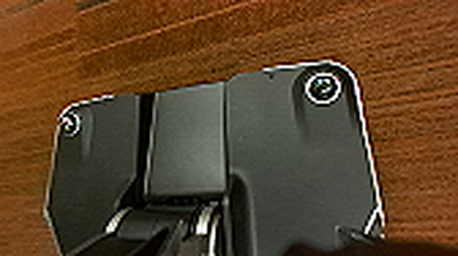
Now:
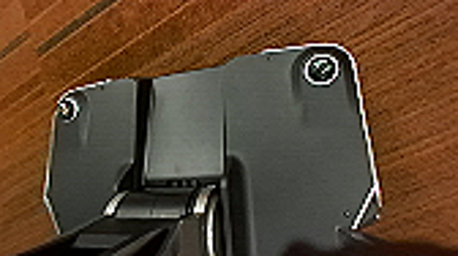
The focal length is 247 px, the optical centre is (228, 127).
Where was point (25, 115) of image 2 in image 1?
[50, 65]
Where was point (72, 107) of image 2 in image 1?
moved
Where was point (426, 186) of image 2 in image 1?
out of view
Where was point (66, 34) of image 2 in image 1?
out of view
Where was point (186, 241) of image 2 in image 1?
out of view
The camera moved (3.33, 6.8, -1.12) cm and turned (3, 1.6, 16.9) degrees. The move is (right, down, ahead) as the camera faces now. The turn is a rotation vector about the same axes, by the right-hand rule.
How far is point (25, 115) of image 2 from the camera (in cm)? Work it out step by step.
Match in image 1: (50, 65)
Lens distortion: small
Corrected for the turn = (50, 65) rotated by (-3, -1.6, -16.9) degrees = (32, 133)
Shift in y = 133 - 115 = 18 px
Pixels from centre = 133 - 127 = 6 px
Depth = (focal length · move down - pixels from centre · move ahead) / shift = (247 · 6.8 - 6 · (-1.12)) / 18 = (1679.6 - (-6.72)) / 18 = 1686.32 / 18 = 93.7 cm
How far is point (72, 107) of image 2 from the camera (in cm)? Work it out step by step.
Match in image 1: it moved, so can't triangulate
Depth ≈ 55.4 cm
